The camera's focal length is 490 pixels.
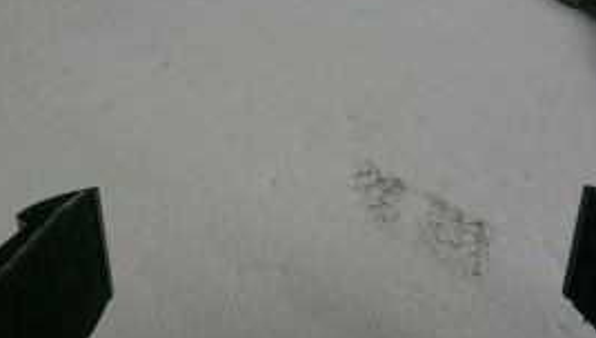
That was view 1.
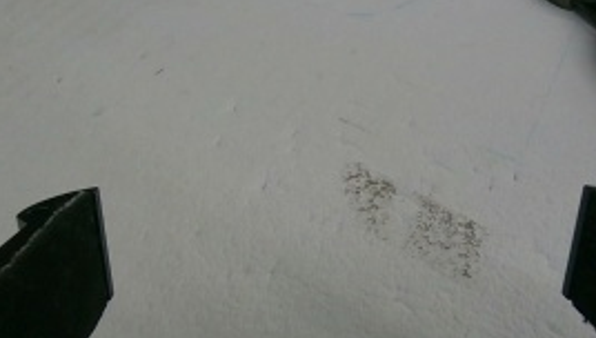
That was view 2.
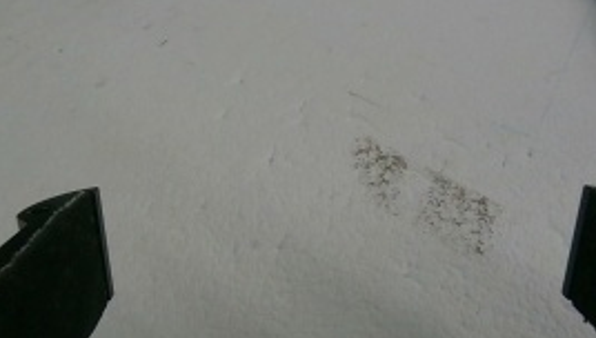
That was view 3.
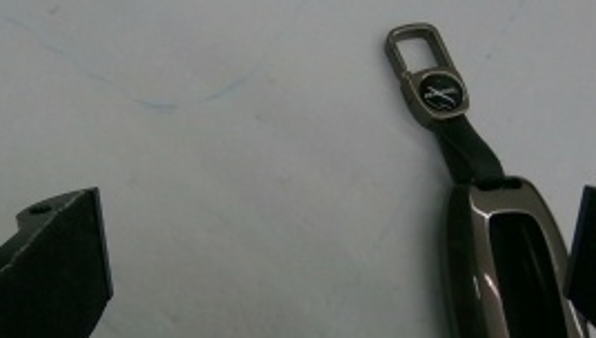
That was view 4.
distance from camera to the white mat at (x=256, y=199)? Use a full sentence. The camera is separated from the white mat at (x=256, y=199) by 163 millimetres.
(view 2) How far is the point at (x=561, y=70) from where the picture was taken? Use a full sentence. The camera is separated from the point at (x=561, y=70) by 205 millimetres.
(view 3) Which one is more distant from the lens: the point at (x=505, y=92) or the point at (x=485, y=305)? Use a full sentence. As for the point at (x=505, y=92) and the point at (x=485, y=305), the farther away is the point at (x=505, y=92).
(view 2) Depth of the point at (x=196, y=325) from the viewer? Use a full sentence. In camera coordinates, the point at (x=196, y=325) has a depth of 138 millimetres.
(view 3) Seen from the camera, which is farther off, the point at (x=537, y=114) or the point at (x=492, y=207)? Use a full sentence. Of the point at (x=537, y=114) and the point at (x=492, y=207), the camera is farther from the point at (x=537, y=114).
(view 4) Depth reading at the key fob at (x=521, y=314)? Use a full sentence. The picture puts the key fob at (x=521, y=314) at a depth of 143 millimetres.
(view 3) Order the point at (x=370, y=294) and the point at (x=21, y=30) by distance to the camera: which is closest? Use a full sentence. Of the point at (x=21, y=30) and the point at (x=370, y=294), the one nearer the lens is the point at (x=370, y=294).
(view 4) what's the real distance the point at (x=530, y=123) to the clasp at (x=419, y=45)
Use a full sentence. The actual distance between the point at (x=530, y=123) and the clasp at (x=419, y=45) is close to 51 millimetres.
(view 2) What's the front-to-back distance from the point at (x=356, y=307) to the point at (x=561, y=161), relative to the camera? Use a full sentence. The range offset of the point at (x=561, y=161) beyond the point at (x=356, y=307) is 33 millimetres.
